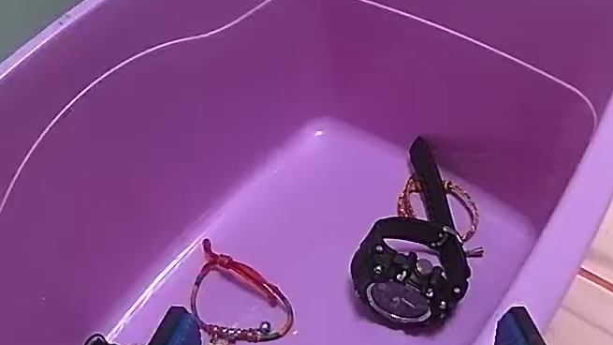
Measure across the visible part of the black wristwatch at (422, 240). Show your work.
True size ~ 5.8 cm
Opposite edges: (382, 219), (468, 265)
Size in pixels = sqrt((468 - 382)**2 + (265 - 219)**2) = 98 px
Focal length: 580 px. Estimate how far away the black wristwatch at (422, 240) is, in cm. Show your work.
Distance from the camera = focal length * true size / size in pixels = 580 * 5.8 / 98 = 34.3 cm
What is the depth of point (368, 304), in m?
0.334
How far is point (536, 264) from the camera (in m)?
0.157
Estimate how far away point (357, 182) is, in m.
0.411
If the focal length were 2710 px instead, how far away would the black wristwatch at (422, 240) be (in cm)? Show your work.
Distance from the camera = focal length * true size / size in pixels = 2710 * 5.8 / 98 = 160.4 cm
